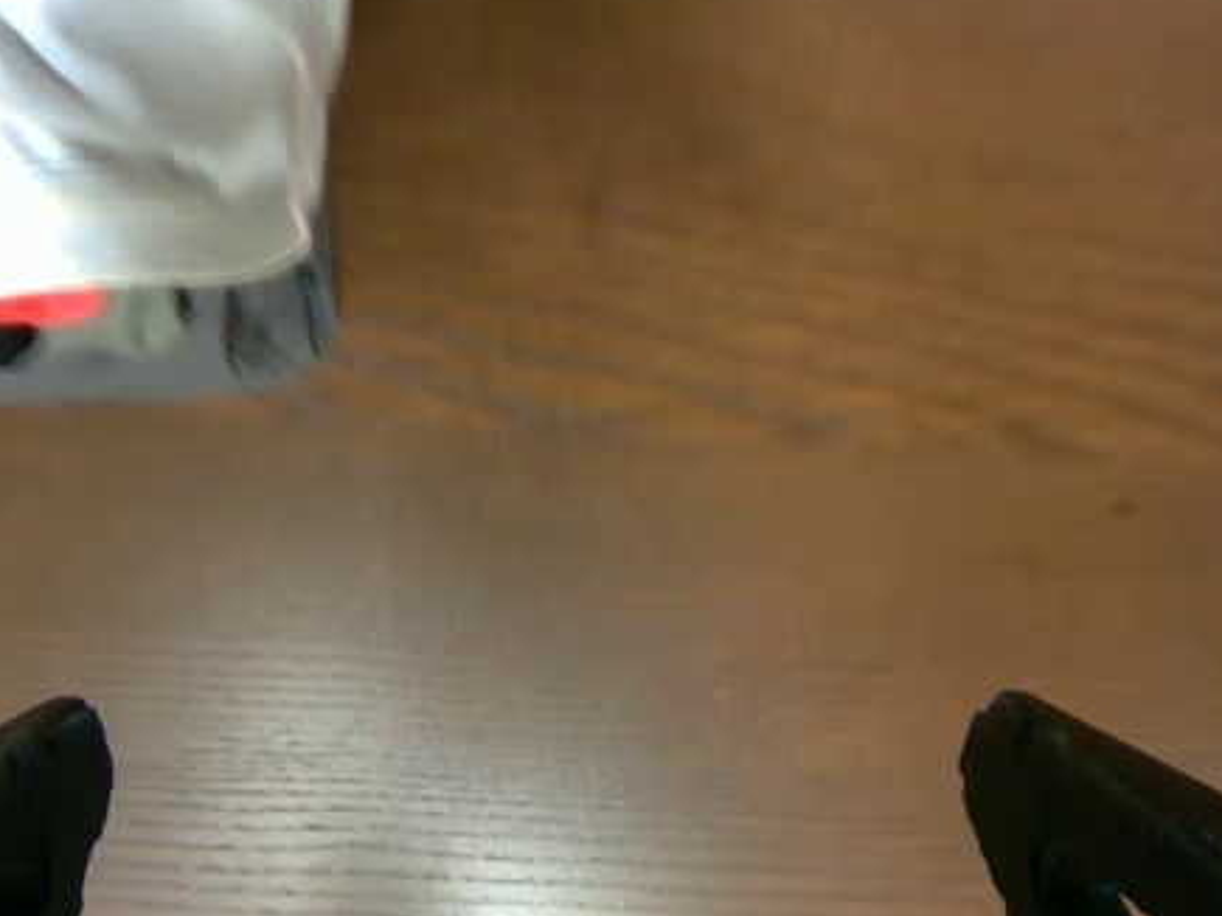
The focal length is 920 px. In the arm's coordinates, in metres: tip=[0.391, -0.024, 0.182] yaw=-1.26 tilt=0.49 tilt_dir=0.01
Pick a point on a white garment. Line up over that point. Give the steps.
White garment: at (43, 77)
Where the gripper would land: (440, 532)
Gap right in the image ~ -0.076 m
Gap up in the image ~ 0.093 m
Image right, in the arm's axes = (cos(yaw), sin(yaw)) = (cos(-1.26), sin(-1.26)) = (0.306, -0.952)
Image up, in the arm's axes = (-sin(yaw), cos(yaw)) = (0.952, 0.306)
Move = gap right * image right + gap up * image up = -0.076 * (0.306, -0.952) + 0.093 * (0.952, 0.306) = (0.065, 0.101) m
Goal = tip + move = (0.391, -0.024) + (0.065, 0.101) = (0.456, 0.077) m
Length of the move = sqrt(0.065**2 + 0.101**2) = 0.120 m
Lined up before the move (within 0.02 m)? 0.120 >= 0.02, so no
